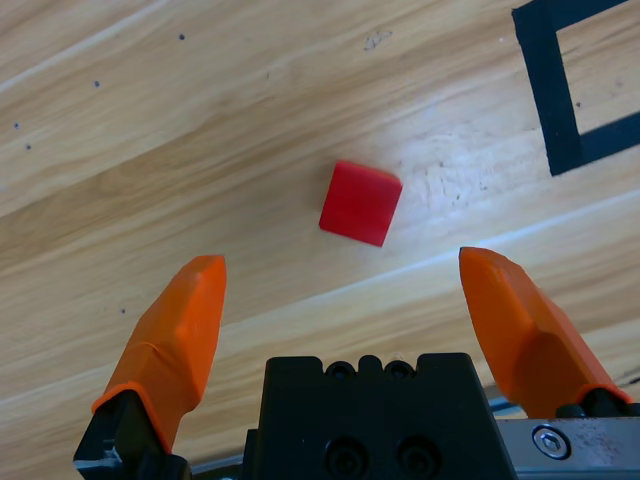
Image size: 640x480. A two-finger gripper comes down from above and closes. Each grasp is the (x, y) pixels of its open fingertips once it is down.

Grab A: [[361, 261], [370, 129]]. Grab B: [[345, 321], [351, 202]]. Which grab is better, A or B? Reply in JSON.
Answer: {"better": "A", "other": "finger_hits_object"}

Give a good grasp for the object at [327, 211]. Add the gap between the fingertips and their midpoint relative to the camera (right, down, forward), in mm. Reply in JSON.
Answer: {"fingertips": [[313, 182], [406, 209]], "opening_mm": 63, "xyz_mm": [26, -30, 254]}

